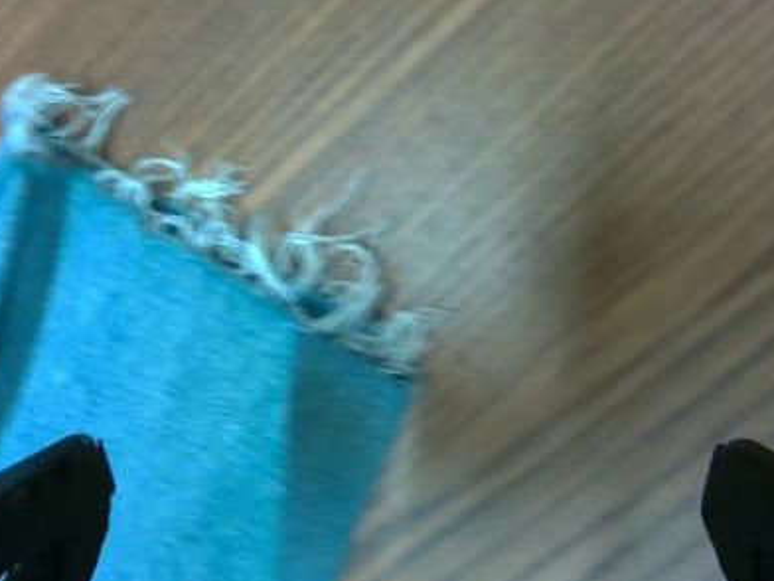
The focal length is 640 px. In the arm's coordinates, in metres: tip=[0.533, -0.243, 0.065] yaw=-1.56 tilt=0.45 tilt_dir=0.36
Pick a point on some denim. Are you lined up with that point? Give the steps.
Denim: pixel (64, 329)
Going straight down, the gripper lands at: (453, 372)
Gap right in the image ≈ -0.113 m
Gap up in the image ≈ 0.007 m
Image right, in the arm's axes = (cos(yaw), sin(yaw)) = (cos(-1.56), sin(-1.56)) = (0.011, -1.000)
Image up, in the arm's axes = (-sin(yaw), cos(yaw)) = (1.000, 0.011)
Move = gap right × image right + gap up × image up = -0.113 × (0.011, -1.000) + 0.007 × (1.000, 0.011) = (0.006, 0.113) m
New position = tip + move = (0.533, -0.243) + (0.006, 0.113) = (0.539, -0.130) m
Length of the move = √(0.006² + 0.113²) = 0.113 m
Lined up (within 0.02 m)? 0.113 ≥ 0.02, so no
